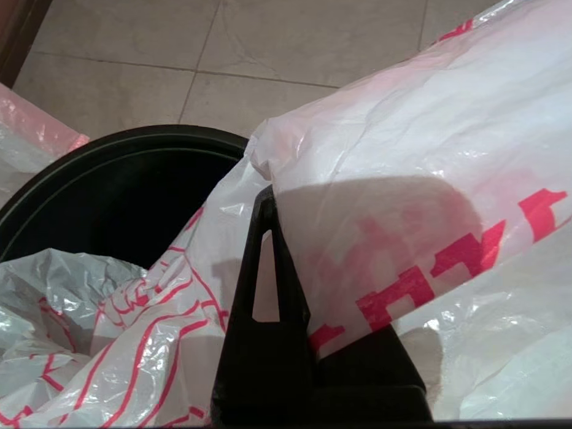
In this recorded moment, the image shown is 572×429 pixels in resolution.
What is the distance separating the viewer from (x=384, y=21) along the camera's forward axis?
1.932 ft

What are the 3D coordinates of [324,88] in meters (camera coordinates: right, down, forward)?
(0.053, -0.179, 0.564)

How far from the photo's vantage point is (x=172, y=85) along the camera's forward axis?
570mm

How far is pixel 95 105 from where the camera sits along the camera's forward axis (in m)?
0.562

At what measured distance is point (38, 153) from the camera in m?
0.269

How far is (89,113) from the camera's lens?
1.832 ft

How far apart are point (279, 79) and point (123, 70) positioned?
237 mm

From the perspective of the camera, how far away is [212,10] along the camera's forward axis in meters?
0.621

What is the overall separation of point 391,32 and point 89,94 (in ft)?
1.490

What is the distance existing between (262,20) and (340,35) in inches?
4.89

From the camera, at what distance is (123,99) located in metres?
0.564

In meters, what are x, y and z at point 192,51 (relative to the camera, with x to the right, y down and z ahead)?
(-0.142, -0.246, 0.587)

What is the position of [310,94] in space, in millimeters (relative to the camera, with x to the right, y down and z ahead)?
(34, -169, 561)

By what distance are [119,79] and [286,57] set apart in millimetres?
253

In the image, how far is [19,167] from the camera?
280 mm

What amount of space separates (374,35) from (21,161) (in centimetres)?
50.0

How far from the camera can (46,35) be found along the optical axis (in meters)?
0.606

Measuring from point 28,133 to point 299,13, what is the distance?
1.548ft
